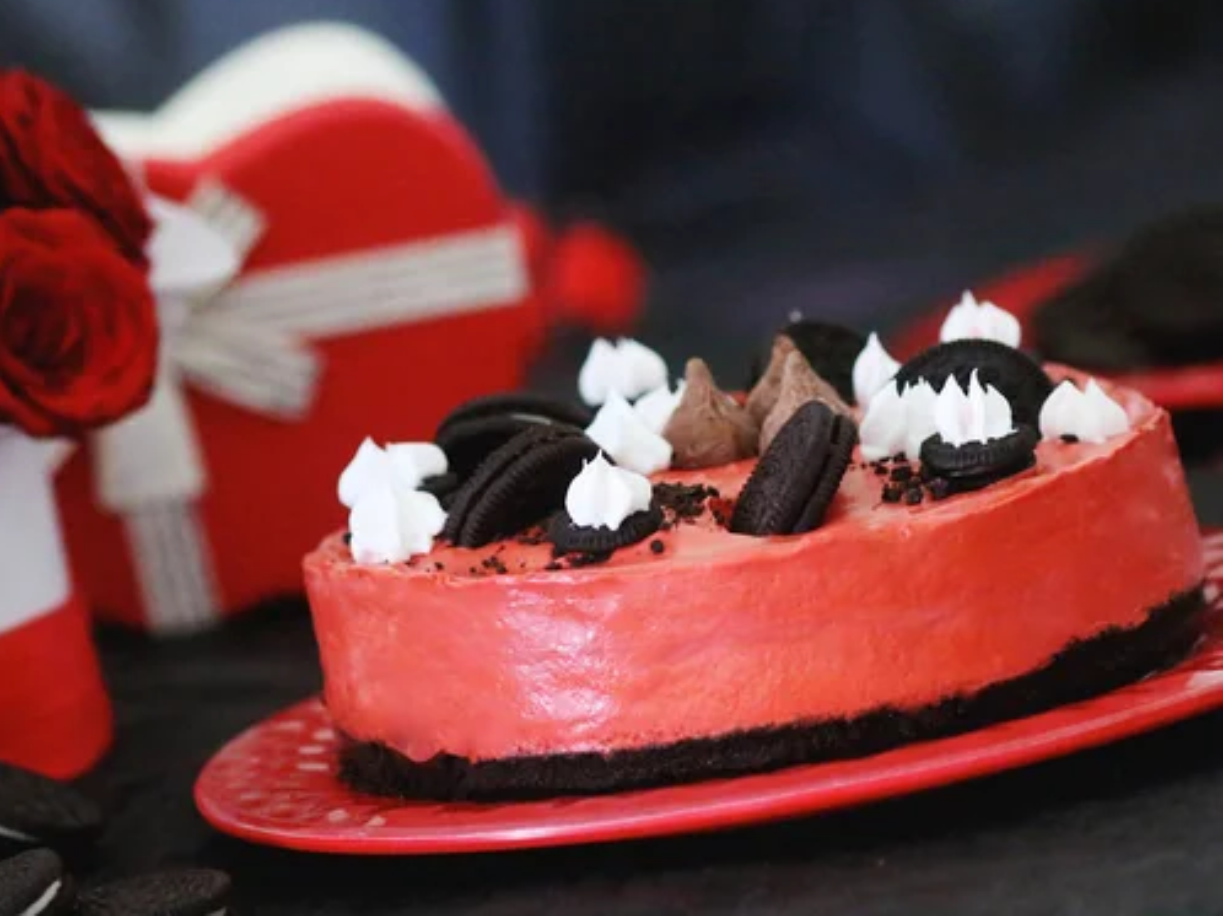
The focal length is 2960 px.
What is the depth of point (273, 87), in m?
0.985
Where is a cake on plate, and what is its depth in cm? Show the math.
Position in the image: (747, 568)
Endpoints: (320, 634), (1189, 502)
Size in the image = sqrt((1189 - 320)^2 + (634 - 502)^2) = 879 px
True size: about 18.9 cm
Distance = focal length * true size / size in the image = 2960 * 18.9 / 879 = 63.6 cm
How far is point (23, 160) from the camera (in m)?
0.748
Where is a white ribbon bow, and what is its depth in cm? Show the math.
Position in the image: (266, 374)
Endpoints: (119, 512), (507, 227)
Size in the image = sqrt((507 - 119)^2 + (512 - 227)^2) = 481 px
True size: about 15.6 cm
Distance = focal length * true size / size in the image = 2960 * 15.6 / 481 = 96.0 cm
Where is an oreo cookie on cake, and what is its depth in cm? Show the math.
Position in the image: (499, 426)
Endpoints: (435, 443), (583, 406)
Size in the image = sqrt((583 - 435)^2 + (443 - 406)^2) = 153 px
True size: about 3.6 cm
Distance = focal length * true size / size in the image = 2960 * 3.6 / 153 = 69.6 cm
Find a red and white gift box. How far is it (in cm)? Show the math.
Position in the image: (295, 320)
Endpoints: (158, 629), (408, 65)
Size in the image = sqrt((408 - 158)^2 + (629 - 65)^2) = 617 px
True size: about 20.2 cm
Distance = focal length * true size / size in the image = 2960 * 20.2 / 617 = 96.9 cm
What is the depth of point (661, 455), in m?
0.685
